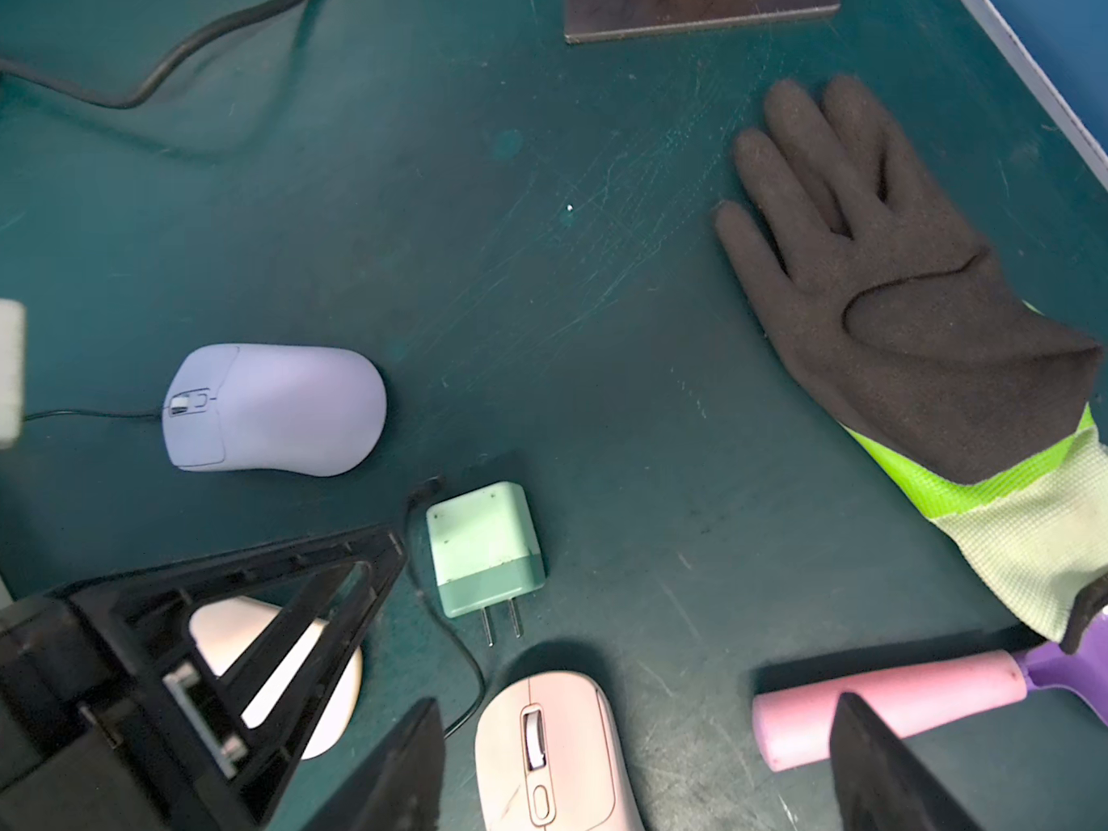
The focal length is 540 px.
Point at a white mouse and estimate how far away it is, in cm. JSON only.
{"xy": [288, 408], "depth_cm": 25.3}
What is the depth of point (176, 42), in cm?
33.6
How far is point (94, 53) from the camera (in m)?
0.341
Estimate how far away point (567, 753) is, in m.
0.220
